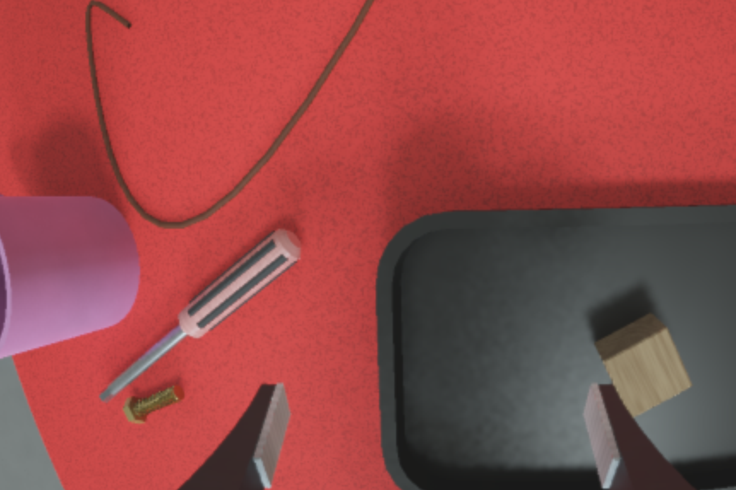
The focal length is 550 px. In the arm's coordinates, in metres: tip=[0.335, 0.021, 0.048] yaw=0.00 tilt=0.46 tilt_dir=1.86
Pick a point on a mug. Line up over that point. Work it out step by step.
Mug: pixel (46, 268)
Spot straight below the gripper: (470, 320)
Error right in the image ~ -0.157 m
Error up in the image ~ 0.020 m
Image right, in the arm's axes = (cos(yaw), sin(yaw)) = (cos(0.00), sin(0.00)) = (1.000, 0.000)
Image up, in the arm's axes = (-sin(yaw), cos(yaw)) = (0.000, 1.000)
Move = error right * image right + error up * image up = -0.157 * (1.000, 0.000) + 0.020 * (0.000, 1.000) = (-0.157, 0.020) m
Goal = tip + move = (0.335, 0.021) + (-0.157, 0.020) = (0.178, 0.041) m
Length of the move = sqrt((-0.157)**2 + 0.020**2) = 0.158 m
Lined up before the move (within 0.02 m)? 0.158 >= 0.02, so no
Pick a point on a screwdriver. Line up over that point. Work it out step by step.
Screwdriver: pixel (219, 301)
Spot straight below the gripper: (470, 320)
Error right in the image ~ -0.102 m
Error up in the image ~ 0.005 m
Image right, in the arm's axes = (cos(yaw), sin(yaw)) = (cos(0.00), sin(0.00)) = (1.000, 0.000)
Image up, in the arm's axes = (-sin(yaw), cos(yaw)) = (0.000, 1.000)
Move = error right * image right + error up * image up = -0.102 * (1.000, 0.000) + 0.005 * (0.000, 1.000) = (-0.102, 0.005) m
Goal = tip + move = (0.335, 0.021) + (-0.102, 0.005) = (0.233, 0.026) m
Length of the move = sqrt((-0.102)**2 + 0.005**2) = 0.102 m
Lined up before the move (within 0.02 m)? 0.102 >= 0.02, so no
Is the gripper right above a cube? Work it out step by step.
Cube: pixel (642, 364)
Spot straight below the gripper: (470, 320)
Error right in the image ~ 0.062 m
Error up in the image ~ -0.011 m
Image right, in the arm's axes = (cos(yaw), sin(yaw)) = (cos(0.00), sin(0.00)) = (1.000, 0.000)
Image up, in the arm's axes = (-sin(yaw), cos(yaw)) = (0.000, 1.000)
Move = error right * image right + error up * image up = 0.062 * (1.000, 0.000) + (-0.011) * (0.000, 1.000) = (0.062, -0.011) m
Goal = tip + move = (0.335, 0.021) + (0.062, -0.011) = (0.397, 0.010) m
Length of the move = sqrt(0.062**2 + (-0.011)**2) = 0.063 m
Lined up (within 0.02 m)? 0.063 >= 0.02, so no
